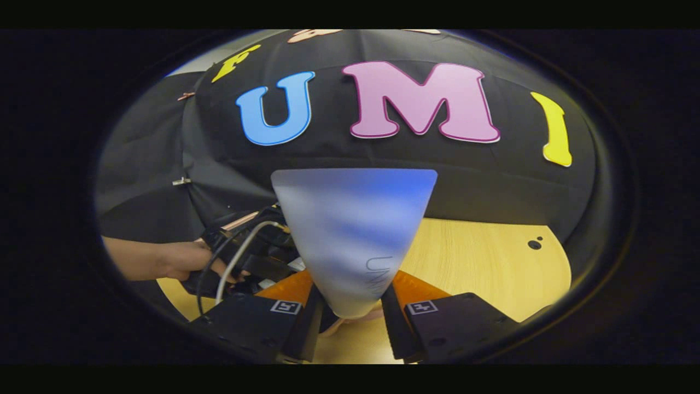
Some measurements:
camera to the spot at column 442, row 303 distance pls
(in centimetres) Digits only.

6.5

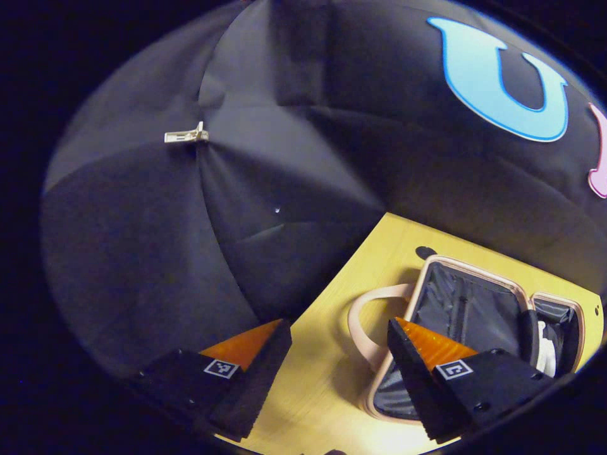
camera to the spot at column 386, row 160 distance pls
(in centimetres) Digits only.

39.2

